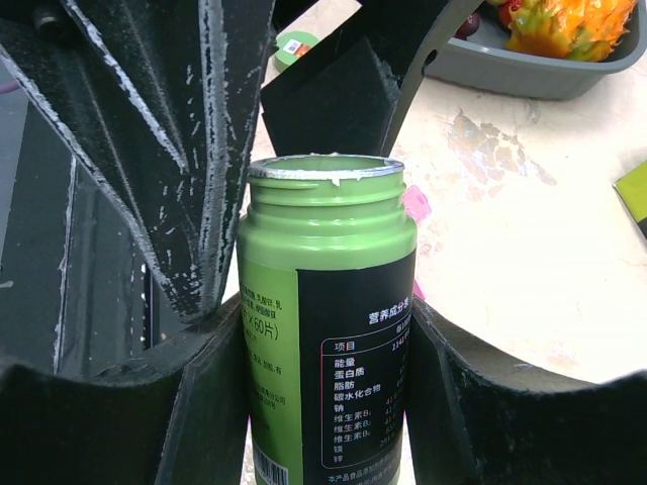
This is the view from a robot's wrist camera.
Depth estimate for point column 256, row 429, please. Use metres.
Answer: ~0.118 m
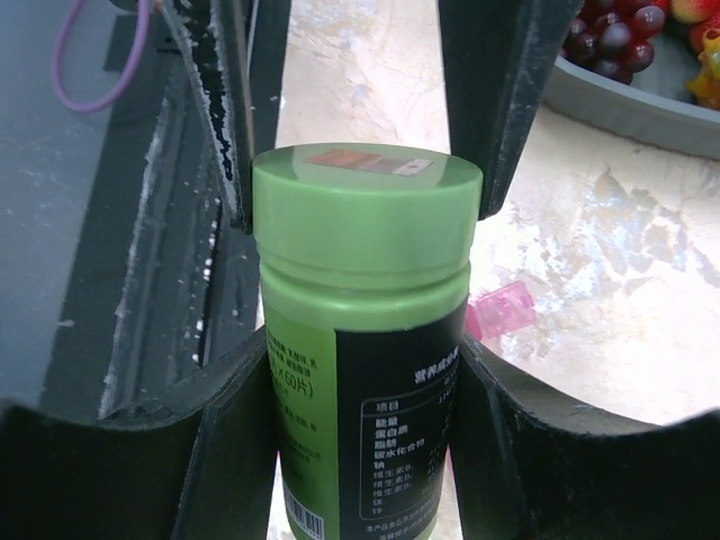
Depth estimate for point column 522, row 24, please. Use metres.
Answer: ~0.077 m
